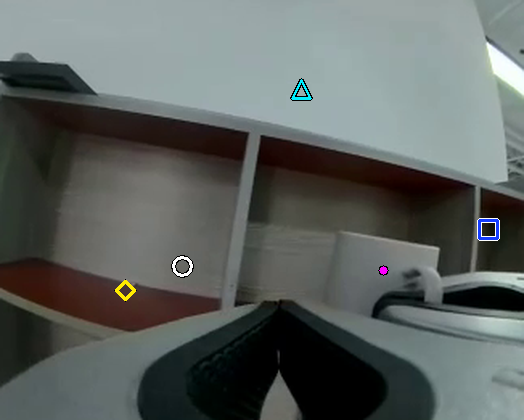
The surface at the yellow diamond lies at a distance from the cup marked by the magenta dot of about 0.306 m.
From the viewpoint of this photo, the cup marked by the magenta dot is 0.147 m away.
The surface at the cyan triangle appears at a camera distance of 0.369 m.
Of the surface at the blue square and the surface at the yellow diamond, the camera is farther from the surface at the blue square.
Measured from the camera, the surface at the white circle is 0.339 m away.
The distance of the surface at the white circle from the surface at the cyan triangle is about 0.334 m.
